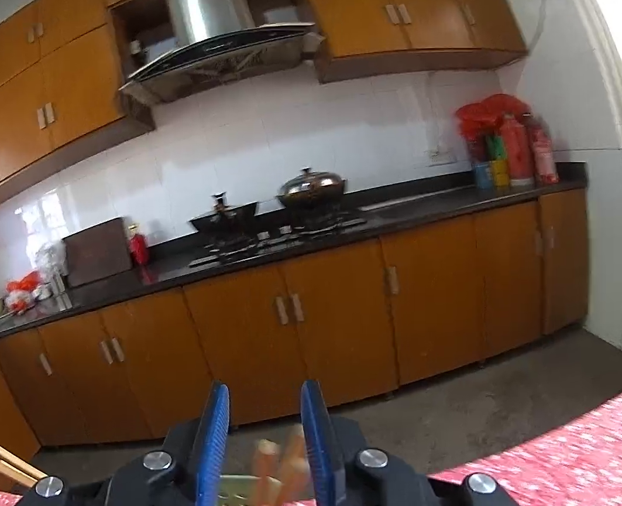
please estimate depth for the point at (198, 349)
about 1348 millimetres

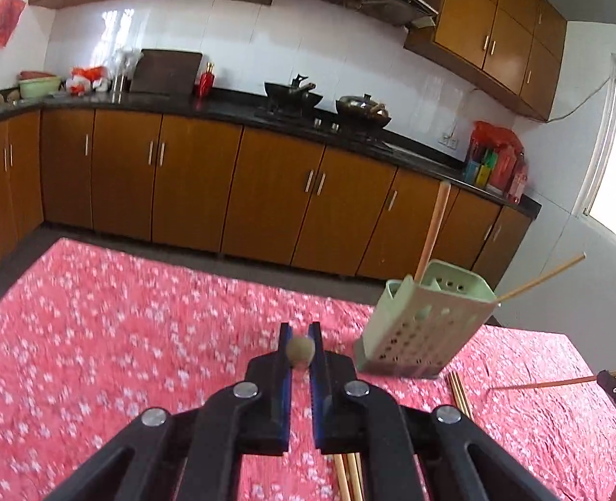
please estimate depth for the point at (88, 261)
about 349 millimetres

